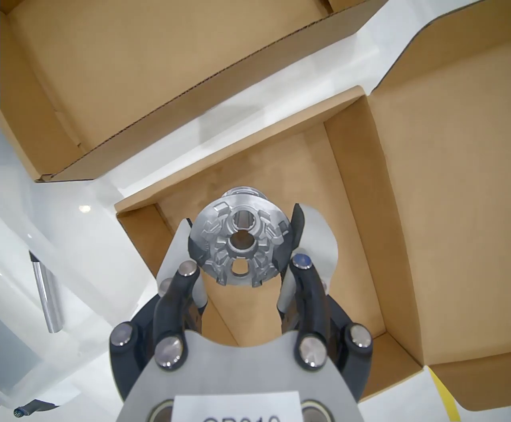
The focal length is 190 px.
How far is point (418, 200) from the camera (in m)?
0.151
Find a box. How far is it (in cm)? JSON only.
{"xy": [405, 169], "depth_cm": 14.5}
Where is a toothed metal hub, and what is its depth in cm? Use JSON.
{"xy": [240, 224], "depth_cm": 10.7}
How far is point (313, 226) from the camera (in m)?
0.099
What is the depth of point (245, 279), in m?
0.114
